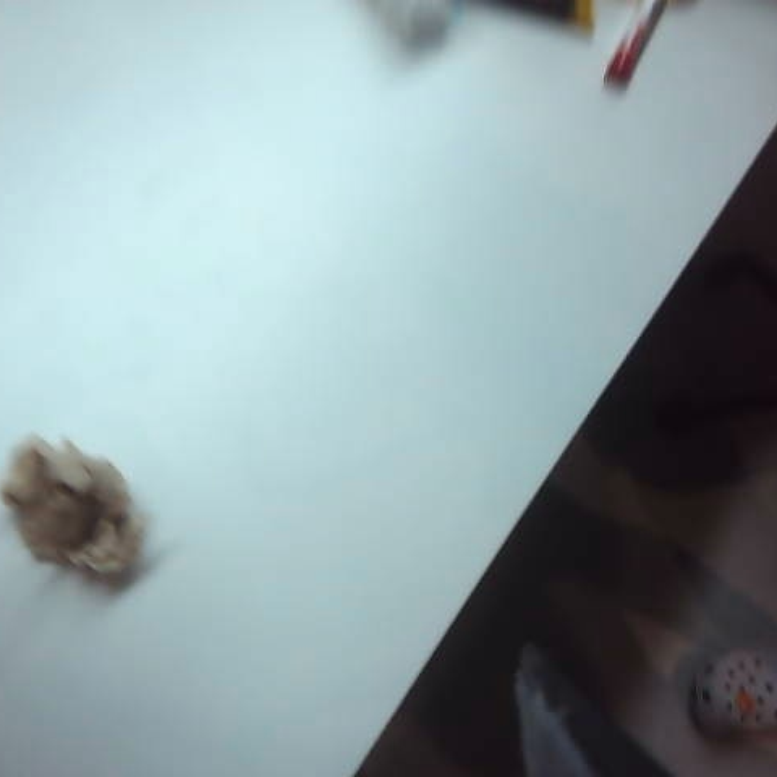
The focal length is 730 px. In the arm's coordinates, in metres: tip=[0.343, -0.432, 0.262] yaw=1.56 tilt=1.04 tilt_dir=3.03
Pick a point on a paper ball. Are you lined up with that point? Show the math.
Paper ball: pixel (73, 510)
Going straight down, the gripper lands at: (174, 770)
Gap right in the picture ≈ -0.050 m
Gap up in the picture ≈ 0.088 m
Picture right, in the arm's axes = (cos(yaw), sin(yaw)) = (cos(1.56), sin(1.56)) = (0.011, 1.000)
Picture up, in the arm's axes = (-sin(yaw), cos(yaw)) = (-1.000, 0.011)
Move = gap right × picture right + gap up × picture up = -0.050 × (0.011, 1.000) + 0.088 × (-1.000, 0.011) = (-0.089, -0.049) m
New position = tip + move = (0.343, -0.432) + (-0.089, -0.049) = (0.254, -0.481) m
Distance to move = √((-0.089)² + (-0.049)²) = 0.102 m
Lined up (within 0.02 m)? 0.102 ≥ 0.02, so no
